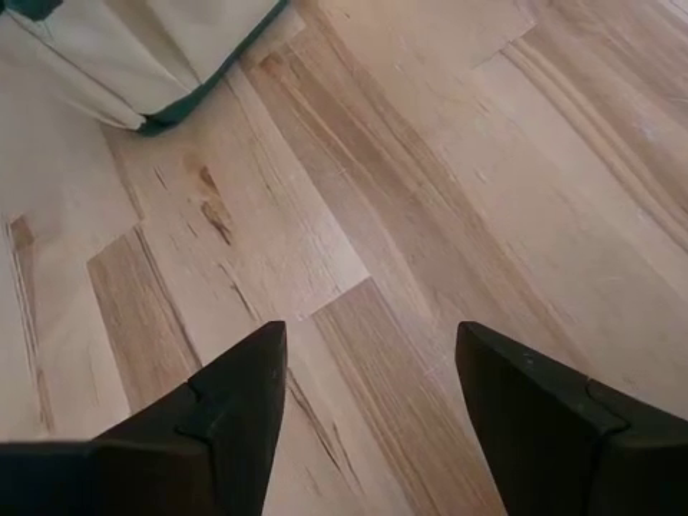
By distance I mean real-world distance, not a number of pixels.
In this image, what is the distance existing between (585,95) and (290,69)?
14.7 cm

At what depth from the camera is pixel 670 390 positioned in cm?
15.6

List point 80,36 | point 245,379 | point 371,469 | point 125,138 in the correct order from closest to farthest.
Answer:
point 245,379, point 371,469, point 80,36, point 125,138

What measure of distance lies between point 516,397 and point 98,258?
246 mm

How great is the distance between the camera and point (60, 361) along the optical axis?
0.802 ft

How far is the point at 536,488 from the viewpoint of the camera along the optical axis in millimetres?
74

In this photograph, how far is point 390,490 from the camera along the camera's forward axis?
175 mm

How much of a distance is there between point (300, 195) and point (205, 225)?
2.13 inches

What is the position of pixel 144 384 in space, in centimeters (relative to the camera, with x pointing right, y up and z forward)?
(-9.8, -6.2, 22.3)

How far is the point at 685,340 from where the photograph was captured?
0.522ft

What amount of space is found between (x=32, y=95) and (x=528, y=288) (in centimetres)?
35.2

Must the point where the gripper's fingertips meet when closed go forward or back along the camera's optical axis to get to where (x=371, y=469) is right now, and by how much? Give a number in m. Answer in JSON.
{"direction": "forward", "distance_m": 0.070}

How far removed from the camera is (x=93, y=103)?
24.6cm

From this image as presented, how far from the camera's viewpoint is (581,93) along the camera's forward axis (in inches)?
7.72

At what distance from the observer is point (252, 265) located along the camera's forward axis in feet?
0.73

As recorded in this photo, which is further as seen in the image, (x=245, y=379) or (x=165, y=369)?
(x=165, y=369)

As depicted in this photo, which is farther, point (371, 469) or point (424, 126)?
point (424, 126)

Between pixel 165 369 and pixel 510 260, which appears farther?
pixel 165 369

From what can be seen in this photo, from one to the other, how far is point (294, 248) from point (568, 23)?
16.0cm

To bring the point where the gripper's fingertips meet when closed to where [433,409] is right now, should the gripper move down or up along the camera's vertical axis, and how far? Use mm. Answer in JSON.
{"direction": "down", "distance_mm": 40}

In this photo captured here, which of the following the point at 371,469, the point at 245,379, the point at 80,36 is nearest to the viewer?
the point at 245,379

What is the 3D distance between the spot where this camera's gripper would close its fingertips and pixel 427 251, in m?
0.10

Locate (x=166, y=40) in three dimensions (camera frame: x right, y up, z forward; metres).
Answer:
(-0.089, 0.109, 0.229)

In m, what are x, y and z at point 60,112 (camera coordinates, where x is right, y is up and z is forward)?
(-0.192, 0.099, 0.307)

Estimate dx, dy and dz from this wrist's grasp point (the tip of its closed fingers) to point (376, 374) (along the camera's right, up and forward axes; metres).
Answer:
(0.004, -0.029, 0.080)

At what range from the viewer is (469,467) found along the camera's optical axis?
0.17 metres

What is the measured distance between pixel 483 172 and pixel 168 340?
168 millimetres
